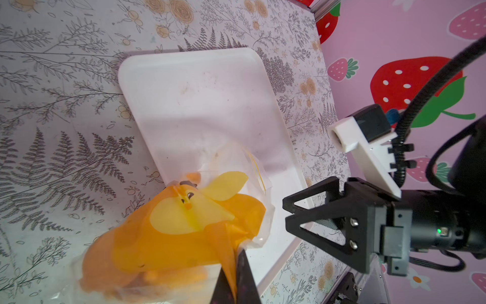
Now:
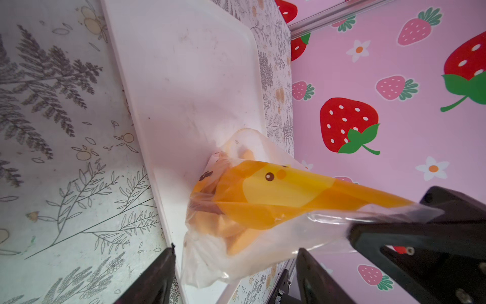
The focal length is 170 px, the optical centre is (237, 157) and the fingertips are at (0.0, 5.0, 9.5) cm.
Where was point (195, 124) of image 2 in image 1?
[205, 150]
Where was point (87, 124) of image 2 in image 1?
[130, 173]
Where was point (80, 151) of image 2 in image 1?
[129, 190]
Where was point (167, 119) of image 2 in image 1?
[181, 154]
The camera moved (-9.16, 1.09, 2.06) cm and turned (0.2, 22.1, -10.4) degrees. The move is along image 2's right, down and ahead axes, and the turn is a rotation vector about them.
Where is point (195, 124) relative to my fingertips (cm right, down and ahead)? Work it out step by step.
Match in image 1: (205, 150)
Lens distortion: small
Without the rotation = (205, 150) rotated by (-0.2, -22.1, 10.4) degrees = (130, 136)
Parallax in x = 130 − 195 = -65 px
Pixels from centre = 130 − 237 = -107 px
Depth = (focal length × move right − pixels from centre × move ahead) ÷ parallax = (170 × (-9.16) − (-107) × 2.06) ÷ (-65) = (-1557.2 − (-220.42)) ÷ (-65) = -1336.78 ÷ (-65) = 20.6 cm
Right of the camera ≈ -5.1 cm
Down from the camera ≈ -3.8 cm
Offset = (right, down, depth) − fingertips = (-5.1, -3.8, 20.6) − (0.0, 5.0, 9.5) = (-5.1, -8.8, 11.1) cm
Between the fingers? no
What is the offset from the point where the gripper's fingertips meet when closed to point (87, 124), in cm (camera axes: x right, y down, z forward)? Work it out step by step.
Match in image 1: (130, 173)
Lens distortion: small
Without the rotation = (130, 173) rotated by (-0.2, -22.1, 10.4) degrees = (-1, 145)
Parallax in x = -1 − 87 = -88 px
Pixels from centre = -1 − 237 = -238 px
Depth = (focal length × move right − pixels from centre × move ahead) ÷ parallax = (170 × (-9.16) − (-238) × 2.06) ÷ (-88) = (-1557.2 − (-490.28)) ÷ (-88) = -1066.92 ÷ (-88) = 12.1 cm
Right of the camera = (x − centre x) × depth ÷ focal length = (87 − 237) × 12.1 ÷ 170 = -10.7 cm
Down from the camera = (y − centre y) × depth ÷ focal length = (124 − 157) × 12.1 ÷ 170 = -2.3 cm
Offset = (right, down, depth) − fingertips = (-10.7, -2.3, 12.1) − (0.0, 5.0, 9.5) = (-10.7, -7.3, 2.6) cm
Between the fingers? no
